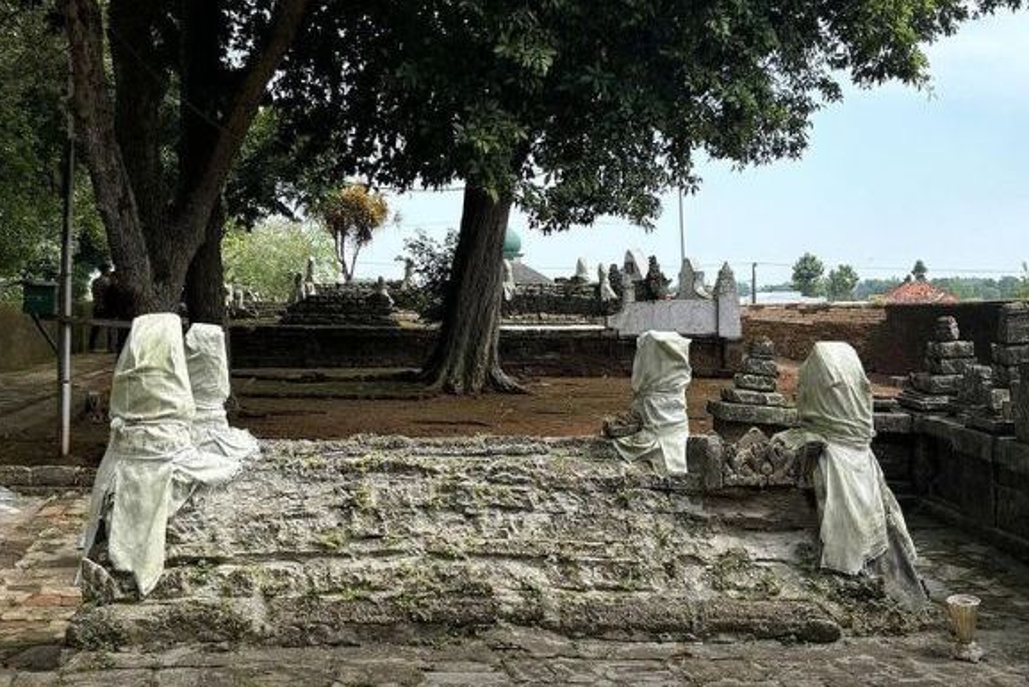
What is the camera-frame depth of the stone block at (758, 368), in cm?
955.5
